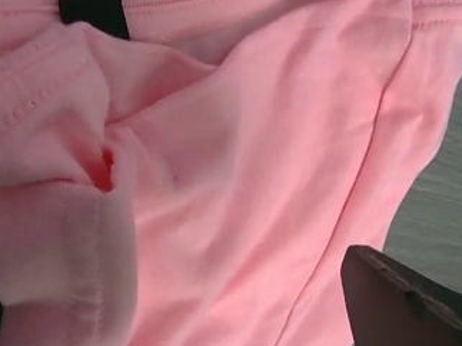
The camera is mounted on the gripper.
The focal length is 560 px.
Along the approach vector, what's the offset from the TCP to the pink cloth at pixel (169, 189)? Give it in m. 0.018
